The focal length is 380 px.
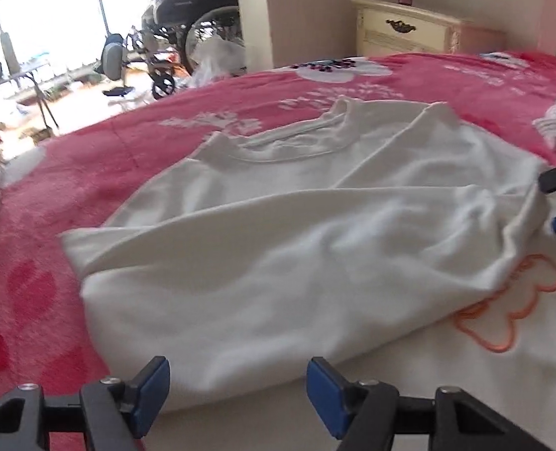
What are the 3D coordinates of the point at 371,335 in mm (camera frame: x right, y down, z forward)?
(56, 63, 208)

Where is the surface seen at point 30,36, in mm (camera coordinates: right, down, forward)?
(-1778, -1517, 2129)

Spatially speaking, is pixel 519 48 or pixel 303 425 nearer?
pixel 303 425

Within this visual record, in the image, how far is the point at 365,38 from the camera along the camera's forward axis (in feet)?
5.073

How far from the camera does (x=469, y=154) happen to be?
397 millimetres

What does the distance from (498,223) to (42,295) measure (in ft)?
1.258

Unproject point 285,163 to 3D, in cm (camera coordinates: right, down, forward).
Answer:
(0.8, -6.4, 38.2)

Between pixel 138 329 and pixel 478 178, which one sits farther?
pixel 478 178

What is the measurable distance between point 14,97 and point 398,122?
2712 mm

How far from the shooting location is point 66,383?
0.199 meters

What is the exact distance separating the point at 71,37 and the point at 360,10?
215.3cm

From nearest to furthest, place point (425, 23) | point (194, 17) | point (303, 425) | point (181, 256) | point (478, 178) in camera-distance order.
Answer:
point (303, 425) < point (181, 256) < point (478, 178) < point (425, 23) < point (194, 17)

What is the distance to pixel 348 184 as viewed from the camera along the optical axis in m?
0.343

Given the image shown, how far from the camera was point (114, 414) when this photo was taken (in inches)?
3.00

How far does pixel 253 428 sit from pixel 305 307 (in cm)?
7.6

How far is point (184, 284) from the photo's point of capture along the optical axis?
225mm

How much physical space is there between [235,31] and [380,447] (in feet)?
6.807

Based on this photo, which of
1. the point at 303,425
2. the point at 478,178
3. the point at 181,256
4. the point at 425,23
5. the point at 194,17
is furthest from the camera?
the point at 194,17

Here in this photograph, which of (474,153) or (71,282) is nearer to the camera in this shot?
(71,282)

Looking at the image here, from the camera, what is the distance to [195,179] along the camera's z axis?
0.361m

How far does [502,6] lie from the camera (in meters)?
1.227

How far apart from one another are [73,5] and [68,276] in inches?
115.51

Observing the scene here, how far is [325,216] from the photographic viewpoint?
0.916 ft
